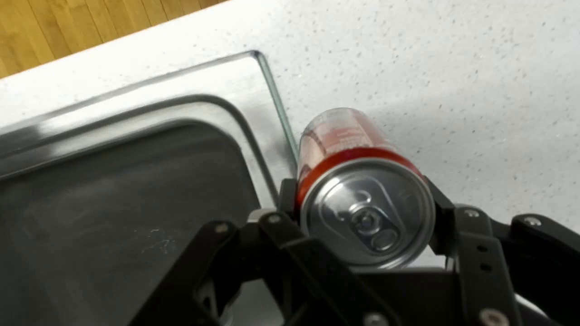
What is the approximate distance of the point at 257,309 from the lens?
49.3 centimetres

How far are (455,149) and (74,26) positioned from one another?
1.256m

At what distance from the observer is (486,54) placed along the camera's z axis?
28.2 cm

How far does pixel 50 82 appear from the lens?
0.956 feet

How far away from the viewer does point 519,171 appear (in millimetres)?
311

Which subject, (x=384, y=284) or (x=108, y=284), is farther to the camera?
(x=108, y=284)

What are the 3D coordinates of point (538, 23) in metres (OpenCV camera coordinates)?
(0.204, -0.117, 0.276)

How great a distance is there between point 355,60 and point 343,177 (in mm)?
184

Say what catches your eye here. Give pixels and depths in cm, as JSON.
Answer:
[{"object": "can", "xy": [367, 222], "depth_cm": 13.3}]

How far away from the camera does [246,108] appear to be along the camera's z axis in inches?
11.51

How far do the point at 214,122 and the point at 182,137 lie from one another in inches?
5.53

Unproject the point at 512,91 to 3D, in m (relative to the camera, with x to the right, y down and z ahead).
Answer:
(0.193, -0.064, 0.291)

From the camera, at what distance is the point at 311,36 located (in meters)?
0.279

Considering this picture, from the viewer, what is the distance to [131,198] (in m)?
0.457

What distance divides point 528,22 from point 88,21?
124.4cm

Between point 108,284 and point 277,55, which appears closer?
point 277,55

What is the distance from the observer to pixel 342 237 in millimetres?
135

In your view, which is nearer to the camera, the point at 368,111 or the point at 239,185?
the point at 368,111
